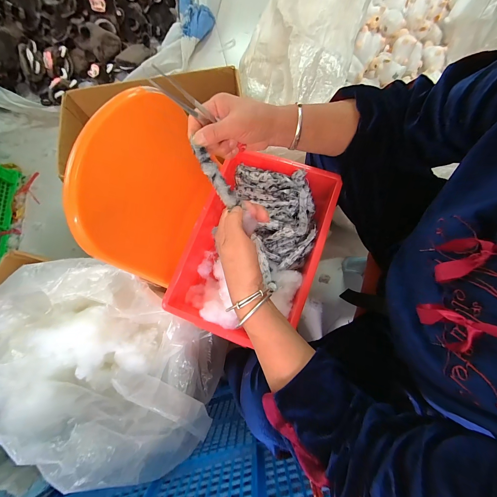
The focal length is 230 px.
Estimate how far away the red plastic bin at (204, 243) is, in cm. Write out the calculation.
Endpoints: (291, 161), (221, 337)
Actual size ≈ 38.9 cm
Size in the image = √((291 - 221)² + (337 - 161)²) = 189 px
Depth = focal length · actual size / size in the image = 230 · 38.9 / 189 = 47.3 cm
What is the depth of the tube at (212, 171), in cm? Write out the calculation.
Endpoints: (190, 141), (235, 206)
Actual size ≈ 10.4 cm
Size in the image = √((235 - 190)² + (206 - 141)²) = 79 px
Depth = focal length · actual size / size in the image = 230 · 10.4 / 79 = 30.3 cm
